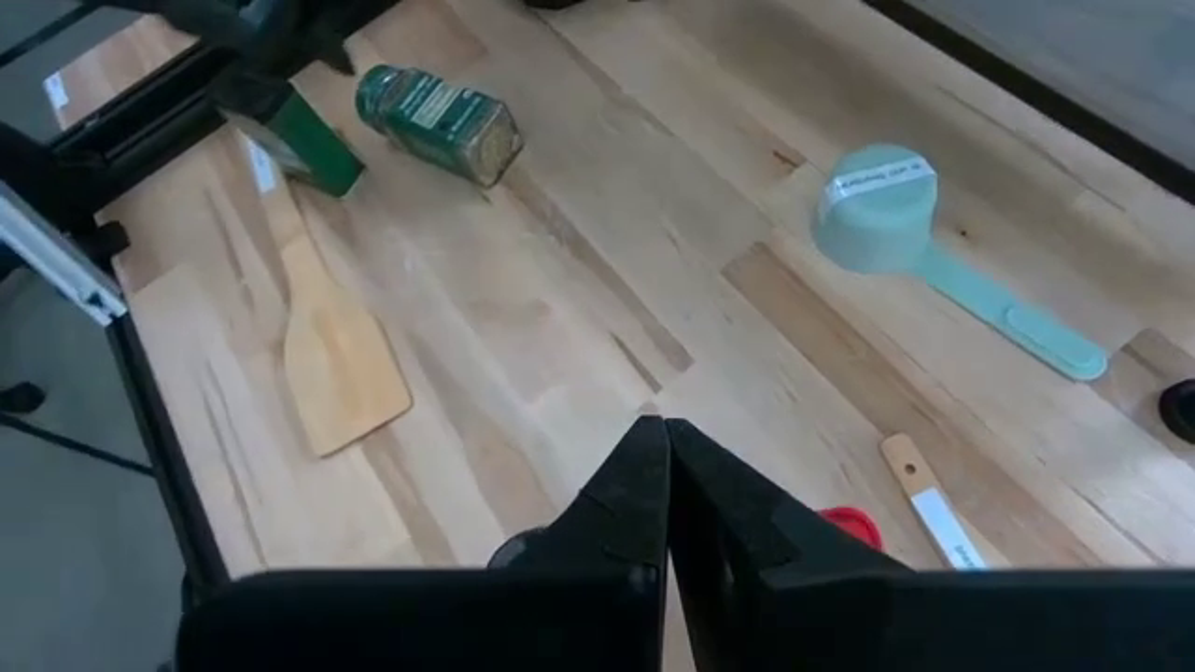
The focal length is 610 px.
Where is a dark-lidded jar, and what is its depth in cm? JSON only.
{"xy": [445, 122], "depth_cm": 37.2}
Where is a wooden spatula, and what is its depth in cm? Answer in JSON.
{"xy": [346, 381], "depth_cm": 36.1}
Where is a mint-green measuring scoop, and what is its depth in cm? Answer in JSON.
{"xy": [872, 230], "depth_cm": 29.8}
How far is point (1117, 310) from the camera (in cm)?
29.3
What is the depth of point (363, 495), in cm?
33.4
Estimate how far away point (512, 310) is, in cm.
36.0
